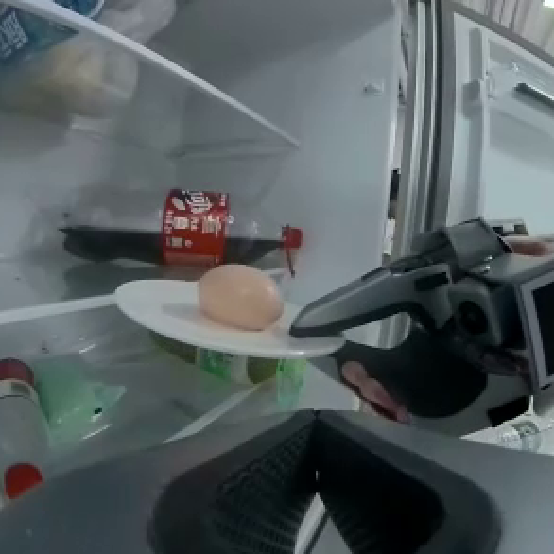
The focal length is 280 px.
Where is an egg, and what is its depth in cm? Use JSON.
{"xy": [241, 297], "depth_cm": 17.1}
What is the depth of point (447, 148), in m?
0.352
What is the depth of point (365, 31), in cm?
36.5
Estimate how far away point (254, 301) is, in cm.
17.3
